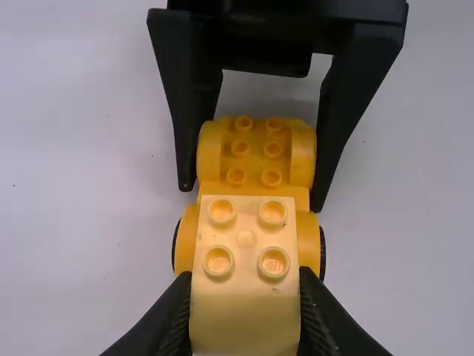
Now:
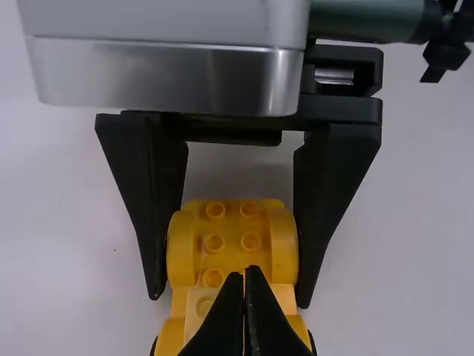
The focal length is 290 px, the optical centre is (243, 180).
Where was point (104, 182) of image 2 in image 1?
[146, 103]
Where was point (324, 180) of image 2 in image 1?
[342, 76]
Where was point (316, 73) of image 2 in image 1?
out of view
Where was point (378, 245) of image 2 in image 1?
[393, 173]
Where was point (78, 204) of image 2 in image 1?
[123, 119]
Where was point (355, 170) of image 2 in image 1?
[371, 66]
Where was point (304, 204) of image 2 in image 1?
[323, 109]
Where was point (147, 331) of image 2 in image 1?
[174, 219]
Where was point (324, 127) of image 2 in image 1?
[347, 26]
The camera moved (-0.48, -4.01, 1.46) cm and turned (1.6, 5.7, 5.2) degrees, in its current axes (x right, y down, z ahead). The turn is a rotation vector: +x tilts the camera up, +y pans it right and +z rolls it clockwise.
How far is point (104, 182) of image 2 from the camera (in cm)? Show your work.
Match in image 1: (146, 103)
Lens distortion: small
With the camera's turn undone = (146, 103) rotated by (-1.6, -5.7, -5.2) degrees = (107, 119)
Shift in y = 119 - 182 = -63 px
Pixels from centre = 119 - 180 = -61 px
Depth = (focal length × move down - pixels from centre × move ahead) / shift = (290 × (-4.01) - (-61) × 1.46) / (-63) = (-1162.9 - (-89.06)) / (-63) = -1073.84 / (-63) = 17.0 cm
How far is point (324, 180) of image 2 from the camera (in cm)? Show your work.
Match in image 1: (342, 76)
Lens distortion: small
With the camera's turn undone = (342, 76) rotated by (-1.6, -5.7, -5.2) degrees = (301, 81)
Shift in y = 81 - 180 = -99 px
Pixels from centre = 81 - 180 = -99 px
Depth = (focal length × move down - pixels from centre × move ahead) / shift = (290 × (-4.01) - (-99) × 1.46) / (-99) = (-1162.9 - (-144.54)) / (-99) = -1018.36 / (-99) = 10.3 cm
